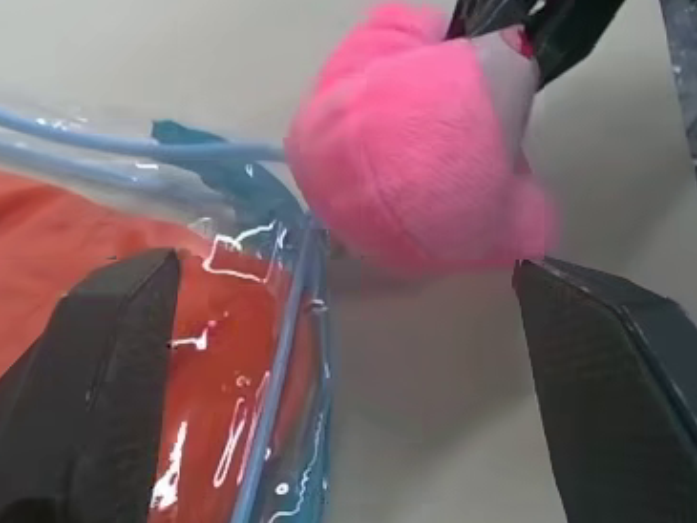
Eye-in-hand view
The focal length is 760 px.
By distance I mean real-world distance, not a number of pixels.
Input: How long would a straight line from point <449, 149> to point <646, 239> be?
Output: 0.142 metres
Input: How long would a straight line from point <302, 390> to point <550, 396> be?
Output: 0.105 metres
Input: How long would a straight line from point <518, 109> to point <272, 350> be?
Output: 0.083 metres
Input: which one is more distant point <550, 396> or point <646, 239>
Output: point <646, 239>
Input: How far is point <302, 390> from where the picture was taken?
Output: 0.191 metres
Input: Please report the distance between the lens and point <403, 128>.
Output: 0.153 metres
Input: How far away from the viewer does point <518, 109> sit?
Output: 0.164 metres
